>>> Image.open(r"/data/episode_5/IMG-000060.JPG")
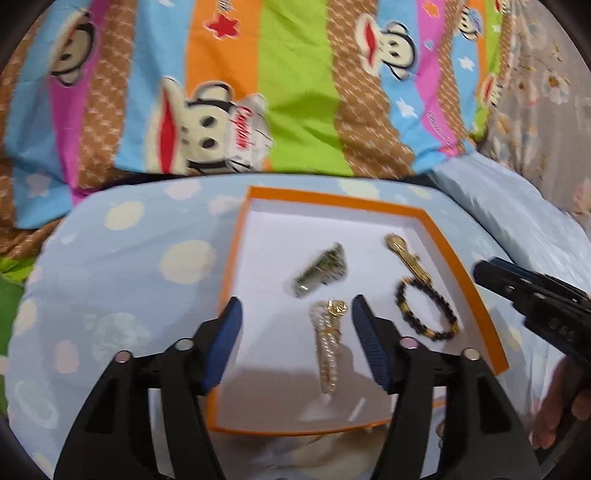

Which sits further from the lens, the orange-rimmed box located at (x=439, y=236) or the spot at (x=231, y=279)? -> The orange-rimmed box located at (x=439, y=236).
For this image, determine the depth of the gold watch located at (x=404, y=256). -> 8.3 in.
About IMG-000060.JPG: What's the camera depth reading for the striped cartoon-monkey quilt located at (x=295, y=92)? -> 13.3 in.
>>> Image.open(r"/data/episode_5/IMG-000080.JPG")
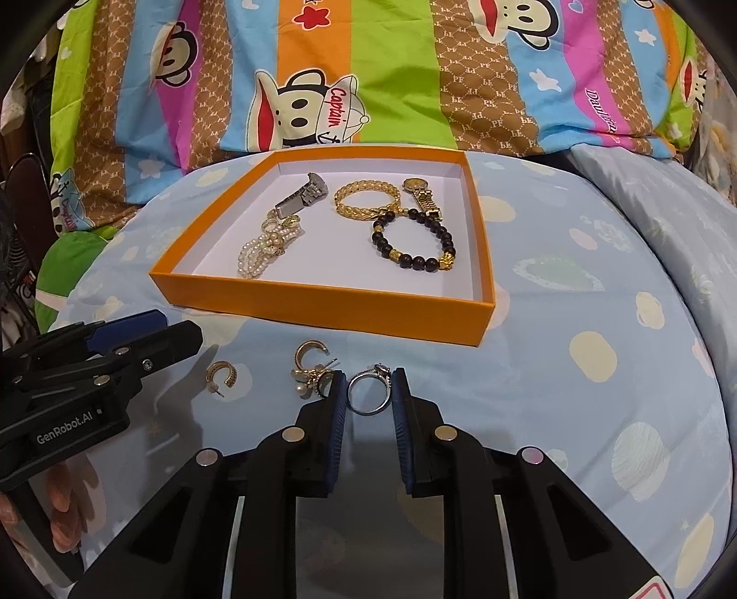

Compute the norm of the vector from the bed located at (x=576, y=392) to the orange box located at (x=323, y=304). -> 5.3 in.
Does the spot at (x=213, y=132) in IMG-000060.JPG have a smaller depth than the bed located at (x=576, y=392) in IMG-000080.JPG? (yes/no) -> No.
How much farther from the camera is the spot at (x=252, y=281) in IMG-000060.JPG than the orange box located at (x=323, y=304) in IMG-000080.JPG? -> 1.5 in.
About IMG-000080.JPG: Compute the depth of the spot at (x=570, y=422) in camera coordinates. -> 4.1 in.
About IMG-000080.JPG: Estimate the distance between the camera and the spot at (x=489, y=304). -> 4.4 in.
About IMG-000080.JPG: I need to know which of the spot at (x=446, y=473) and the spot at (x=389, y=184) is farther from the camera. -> The spot at (x=389, y=184).
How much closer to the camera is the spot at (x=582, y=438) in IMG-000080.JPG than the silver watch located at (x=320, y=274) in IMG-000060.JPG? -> 3.1 in.
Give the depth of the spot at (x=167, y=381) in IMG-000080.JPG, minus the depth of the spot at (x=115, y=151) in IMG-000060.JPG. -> -5.1 in.
